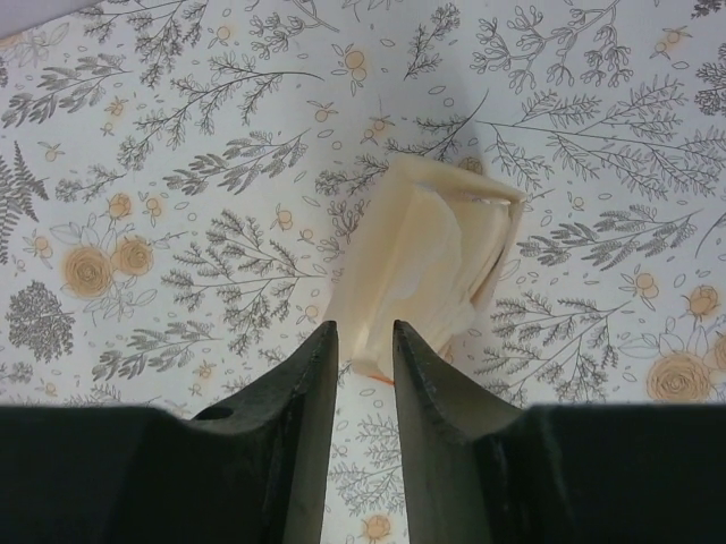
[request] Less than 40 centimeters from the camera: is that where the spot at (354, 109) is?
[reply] yep
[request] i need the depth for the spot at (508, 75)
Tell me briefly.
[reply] Roughly 28.5 centimeters from the viewpoint.
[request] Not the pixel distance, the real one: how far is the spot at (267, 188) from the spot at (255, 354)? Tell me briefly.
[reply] Roughly 12.0 centimeters in a straight line.
